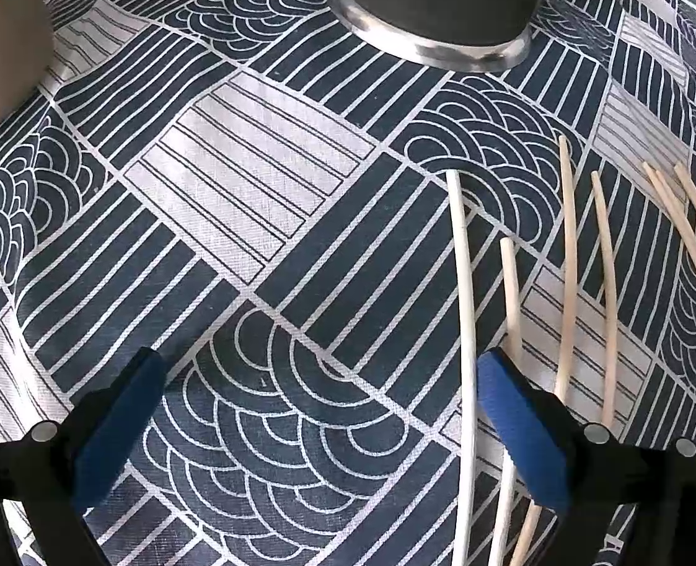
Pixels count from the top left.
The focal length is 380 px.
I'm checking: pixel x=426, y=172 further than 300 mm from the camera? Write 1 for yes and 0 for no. 0
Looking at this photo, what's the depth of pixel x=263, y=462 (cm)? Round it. Looks like 11 cm.
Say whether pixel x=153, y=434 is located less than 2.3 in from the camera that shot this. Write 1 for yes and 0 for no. 0
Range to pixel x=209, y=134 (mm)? The depth is 137 mm.
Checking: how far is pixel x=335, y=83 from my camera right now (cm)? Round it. I'd say 15 cm.
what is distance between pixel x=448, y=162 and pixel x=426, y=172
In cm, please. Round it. I'd say 1 cm.
